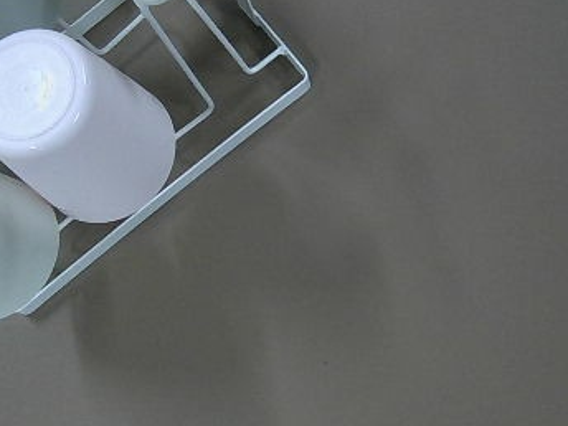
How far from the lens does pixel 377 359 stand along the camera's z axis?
428 millimetres

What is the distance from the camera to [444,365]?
1.384 feet

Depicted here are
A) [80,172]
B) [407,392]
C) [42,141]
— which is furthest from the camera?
[407,392]

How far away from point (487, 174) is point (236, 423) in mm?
203

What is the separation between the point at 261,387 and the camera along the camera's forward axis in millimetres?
434

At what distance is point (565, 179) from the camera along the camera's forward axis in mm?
438

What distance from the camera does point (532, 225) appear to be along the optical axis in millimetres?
434

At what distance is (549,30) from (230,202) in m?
0.22

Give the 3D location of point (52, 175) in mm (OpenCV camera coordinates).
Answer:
(-99, -16, 330)

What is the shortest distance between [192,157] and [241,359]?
0.13m

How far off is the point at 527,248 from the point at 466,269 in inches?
1.42

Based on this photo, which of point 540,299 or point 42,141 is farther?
point 540,299

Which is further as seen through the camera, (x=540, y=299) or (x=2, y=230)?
(x=540, y=299)

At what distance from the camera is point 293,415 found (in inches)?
16.82

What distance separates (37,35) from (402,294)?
237mm

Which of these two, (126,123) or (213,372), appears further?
(213,372)

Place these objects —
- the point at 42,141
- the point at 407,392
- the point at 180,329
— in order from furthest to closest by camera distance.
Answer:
1. the point at 180,329
2. the point at 407,392
3. the point at 42,141

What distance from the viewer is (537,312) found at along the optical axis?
16.61 inches

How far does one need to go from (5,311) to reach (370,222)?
20.5 centimetres

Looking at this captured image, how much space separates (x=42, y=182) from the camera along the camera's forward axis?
33.5cm

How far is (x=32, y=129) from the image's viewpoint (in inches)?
12.18

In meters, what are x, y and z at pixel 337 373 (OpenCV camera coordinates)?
(0.030, 0.091, 0.429)

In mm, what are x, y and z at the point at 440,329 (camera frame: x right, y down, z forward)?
(87, 65, 427)
